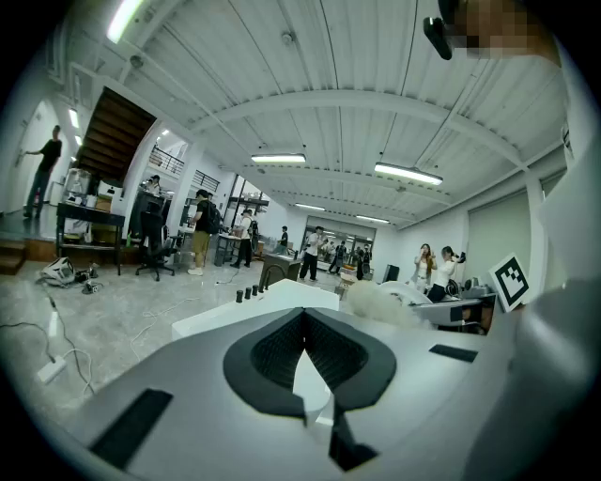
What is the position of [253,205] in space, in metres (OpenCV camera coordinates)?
(-1.973, -1.335, 5.531)

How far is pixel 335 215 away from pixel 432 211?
10.399 feet

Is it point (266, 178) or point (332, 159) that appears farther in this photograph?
point (266, 178)

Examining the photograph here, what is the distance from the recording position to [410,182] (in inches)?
97.02

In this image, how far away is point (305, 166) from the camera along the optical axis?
317.1 cm

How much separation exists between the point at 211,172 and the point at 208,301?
20.822 ft

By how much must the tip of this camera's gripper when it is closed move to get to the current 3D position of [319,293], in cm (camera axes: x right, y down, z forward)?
(20.8, 61.0, 150.8)

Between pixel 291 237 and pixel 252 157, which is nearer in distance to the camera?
pixel 252 157

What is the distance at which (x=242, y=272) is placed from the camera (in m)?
3.311

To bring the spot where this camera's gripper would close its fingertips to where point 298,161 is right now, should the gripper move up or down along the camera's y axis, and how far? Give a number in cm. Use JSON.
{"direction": "up", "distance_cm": 146.6}

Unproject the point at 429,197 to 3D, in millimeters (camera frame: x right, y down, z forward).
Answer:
(2749, -866, 2379)

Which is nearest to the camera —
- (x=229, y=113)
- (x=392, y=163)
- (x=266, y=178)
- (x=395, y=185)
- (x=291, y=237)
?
(x=229, y=113)

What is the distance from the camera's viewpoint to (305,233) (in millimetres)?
5394

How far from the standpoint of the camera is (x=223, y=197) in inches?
225.26

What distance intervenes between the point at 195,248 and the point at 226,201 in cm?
403.5

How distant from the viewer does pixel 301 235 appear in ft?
17.102

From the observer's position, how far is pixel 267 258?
2.365 m

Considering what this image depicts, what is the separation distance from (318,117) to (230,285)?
314.9 cm

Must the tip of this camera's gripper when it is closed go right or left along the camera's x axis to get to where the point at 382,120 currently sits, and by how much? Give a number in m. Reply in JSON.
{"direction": "right", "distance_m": 1.061}

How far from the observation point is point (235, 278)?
2.809 meters

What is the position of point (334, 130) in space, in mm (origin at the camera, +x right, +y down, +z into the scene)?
(511, -1665, 1851)

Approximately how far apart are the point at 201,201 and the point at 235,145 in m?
1.519

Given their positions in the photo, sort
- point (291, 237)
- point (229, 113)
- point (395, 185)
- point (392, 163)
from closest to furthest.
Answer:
1. point (229, 113)
2. point (392, 163)
3. point (395, 185)
4. point (291, 237)

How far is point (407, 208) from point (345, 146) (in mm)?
3058

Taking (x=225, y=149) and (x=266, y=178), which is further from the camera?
(x=266, y=178)

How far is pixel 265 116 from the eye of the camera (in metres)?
1.792

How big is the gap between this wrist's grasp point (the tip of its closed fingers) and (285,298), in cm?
128.7
